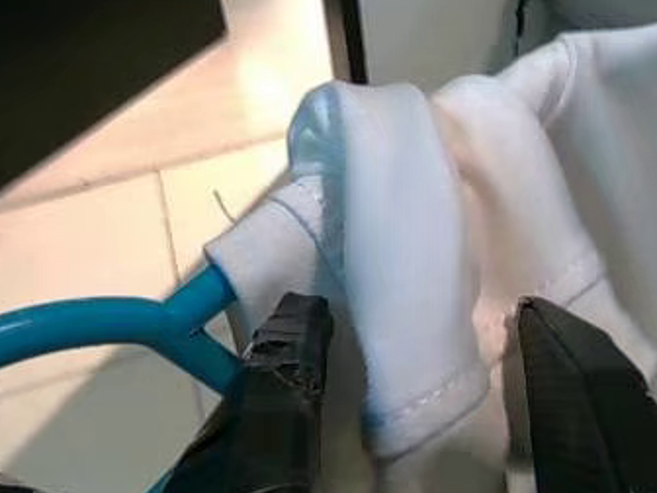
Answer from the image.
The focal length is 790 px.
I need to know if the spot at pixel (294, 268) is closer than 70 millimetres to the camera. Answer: No.
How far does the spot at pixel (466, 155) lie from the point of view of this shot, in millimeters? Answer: 124 millimetres.
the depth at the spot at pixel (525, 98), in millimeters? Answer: 139 millimetres.
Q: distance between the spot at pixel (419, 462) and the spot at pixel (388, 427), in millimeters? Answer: 7 millimetres.
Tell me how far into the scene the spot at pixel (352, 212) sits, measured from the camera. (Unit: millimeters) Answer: 107 millimetres.
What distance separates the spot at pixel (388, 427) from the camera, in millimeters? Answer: 96 millimetres.
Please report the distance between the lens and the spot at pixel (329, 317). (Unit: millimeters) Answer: 90 millimetres.
